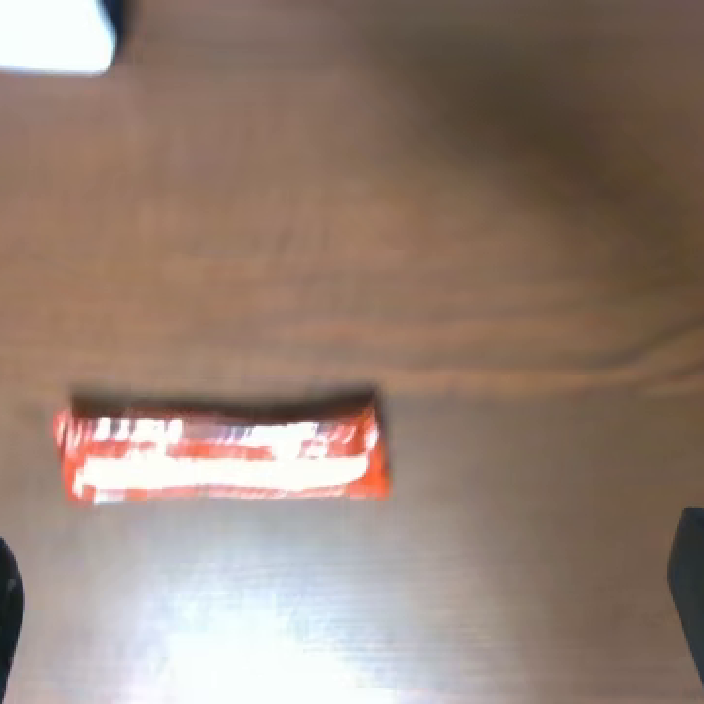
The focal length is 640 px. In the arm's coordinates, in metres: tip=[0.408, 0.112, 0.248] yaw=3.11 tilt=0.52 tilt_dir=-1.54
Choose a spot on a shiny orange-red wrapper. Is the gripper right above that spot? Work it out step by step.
Shiny orange-red wrapper: pixel (141, 452)
Where the gripper would land: (346, 456)
Error right in the picture ~ -0.108 m
Error up in the picture ~ 0.002 m
Picture right, in the arm's axes = (cos(yaw), sin(yaw)) = (cos(3.11), sin(3.11)) = (-1.000, 0.032)
Picture up, in the arm's axes = (-sin(yaw), cos(yaw)) = (-0.032, -1.000)
Move = error right * picture right + error up * picture up = -0.108 * (-1.000, 0.032) + 0.002 * (-0.032, -1.000) = (0.108, -0.005) m
Target = tip + move = (0.408, 0.112) + (0.108, -0.005) = (0.516, 0.107) m
Length of the move = sqrt(0.108**2 + (-0.005)**2) = 0.108 m
Lined up (within 0.02 m)? 0.108 >= 0.02, so no
